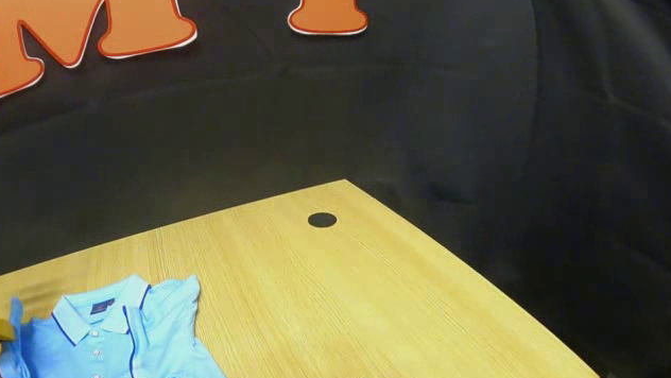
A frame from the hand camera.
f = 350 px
Out of point (380, 106) and point (291, 354), the one further from the camera is point (380, 106).
Going straight from point (291, 354) to point (238, 0) covers 55.4 centimeters.
From the viewpoint of this photo, point (244, 21) is 46.0 centimeters away.
A string stretched from point (244, 21) to point (64, 330) would measure 57.8 centimeters.
Of point (64, 330) and point (442, 16), the more distant from the viewpoint is point (442, 16).
Point (238, 0) sits 43.6 centimeters from the camera.
